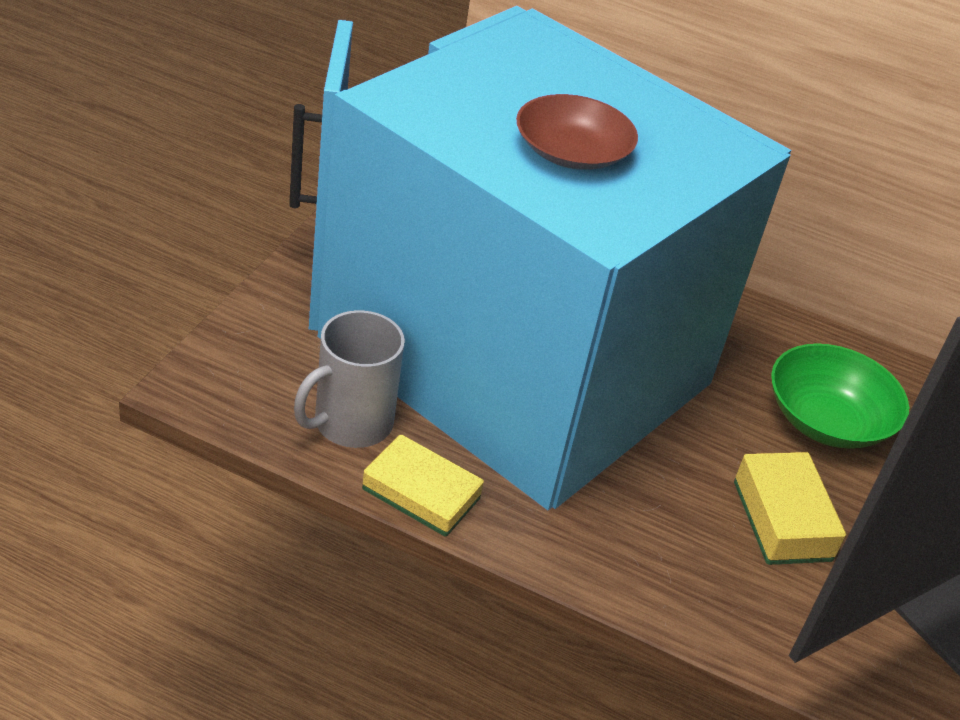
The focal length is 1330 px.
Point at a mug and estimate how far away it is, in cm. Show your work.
Pixel: (355, 388)
Endpoints: (339, 444), (357, 311)
Size in pixels = √((357 − 339)² + (444 − 311)²) = 134 px
Actual size ≈ 12.7 cm
Distance from the camera = focal length × actual size ÷ size in pixels = 1330 × 12.7 ÷ 134 = 126.1 cm
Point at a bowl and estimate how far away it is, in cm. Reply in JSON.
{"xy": [838, 395], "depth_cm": 140.4}
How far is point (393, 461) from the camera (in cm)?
122.1
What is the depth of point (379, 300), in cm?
126.8
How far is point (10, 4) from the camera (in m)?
2.96
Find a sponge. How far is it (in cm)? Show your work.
Pixel: (422, 485)
Endpoints: (377, 458), (468, 510)
Size in pixels = √((468 − 377)² + (510 − 458)²) = 105 px
Actual size ≈ 9.7 cm
Distance from the camera = focal length × actual size ÷ size in pixels = 1330 × 9.7 ÷ 105 = 122.9 cm
